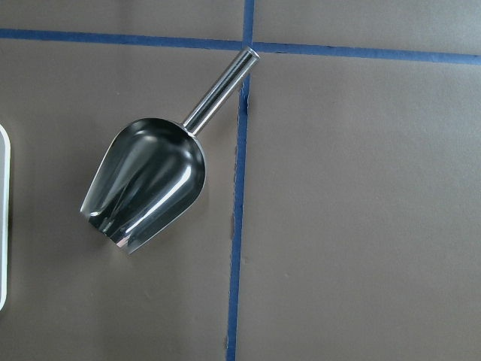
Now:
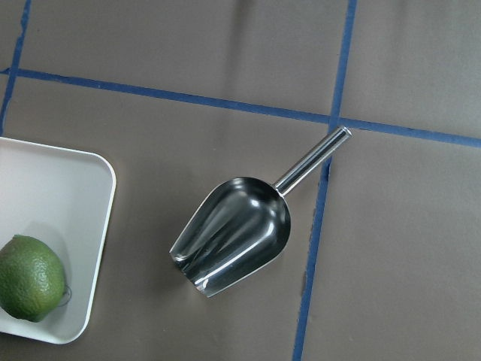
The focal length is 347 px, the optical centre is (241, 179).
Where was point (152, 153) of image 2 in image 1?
[47, 105]
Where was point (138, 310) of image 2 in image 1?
[60, 278]
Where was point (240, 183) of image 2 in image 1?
[145, 126]
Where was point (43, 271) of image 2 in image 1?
out of view
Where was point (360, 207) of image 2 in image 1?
[284, 138]
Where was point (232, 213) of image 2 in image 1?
[141, 160]
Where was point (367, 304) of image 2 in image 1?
[300, 238]
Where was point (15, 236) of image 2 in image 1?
out of view
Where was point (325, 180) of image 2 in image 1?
[244, 113]
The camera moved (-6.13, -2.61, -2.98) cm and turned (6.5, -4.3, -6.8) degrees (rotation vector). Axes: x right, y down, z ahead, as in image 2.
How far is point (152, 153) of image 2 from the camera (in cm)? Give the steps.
Same point in image 1: (47, 105)
Lens distortion: small
With the camera's turn undone = (47, 105) rotated by (-6.5, 4.3, 6.8) degrees = (90, 128)
Parallax in x = 90 − 152 = -62 px
Pixels from centre = 90 − 241 = -151 px
Depth = (focal length × move right − pixels from centre × move ahead) / parallax = (347 × (-6.13) − (-151) × (-2.98)) / (-62) = (-2127.11 − 449.98) / (-62) = -2577.09 / (-62) = 41.6 cm
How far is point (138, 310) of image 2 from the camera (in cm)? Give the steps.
Same point in image 1: (60, 278)
Lens distortion: small
With the camera's turn undone = (60, 278) rotated by (-6.5, 4.3, 6.8) degrees = (74, 296)
Parallax in x = 74 − 138 = -64 px
Pixels from centre = 74 − 241 = -167 px
Depth = (focal length × move right − pixels from centre × move ahead) / parallax = (347 × (-6.13) − (-167) × (-2.98)) / (-64) = (-2127.11 − 497.66) / (-64) = -2624.77 / (-64) = 41.0 cm
